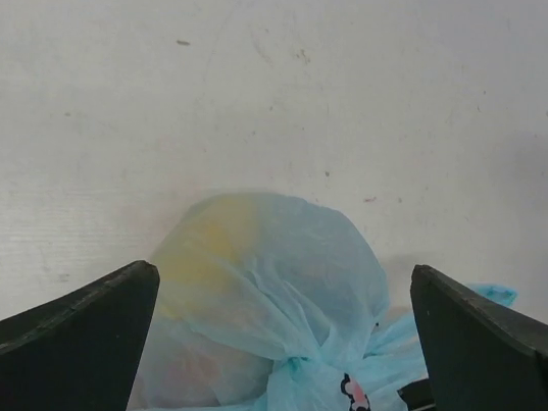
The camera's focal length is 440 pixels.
The additional distance from the camera to the spot at [287, 12], beyond the yellowish-orange fruit at [207, 248], is 6.0 inches.
Depth comparison of the spot at [138, 125] and the bag at [285, 309]: the farther is the spot at [138, 125].
The z-distance from the camera to the spot at [265, 118] is 17.2 inches.
The depth of the spot at [183, 79] is 16.2 inches.
